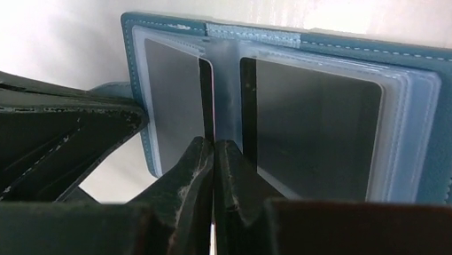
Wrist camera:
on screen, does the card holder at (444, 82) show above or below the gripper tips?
above

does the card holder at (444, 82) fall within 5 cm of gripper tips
no

